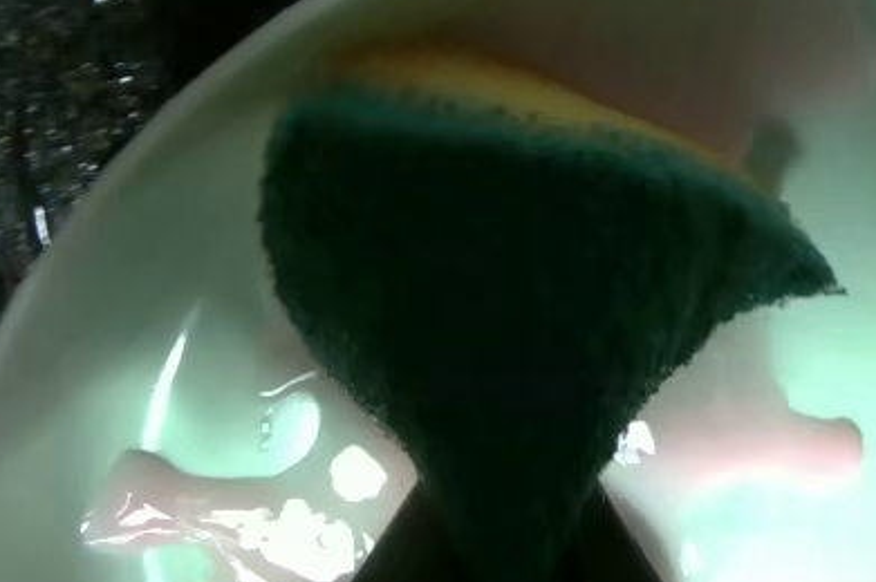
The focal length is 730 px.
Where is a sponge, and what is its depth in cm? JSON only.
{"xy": [518, 245], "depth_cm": 7.0}
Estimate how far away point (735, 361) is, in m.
0.098
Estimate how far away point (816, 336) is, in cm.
9.9
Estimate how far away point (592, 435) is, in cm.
7.2
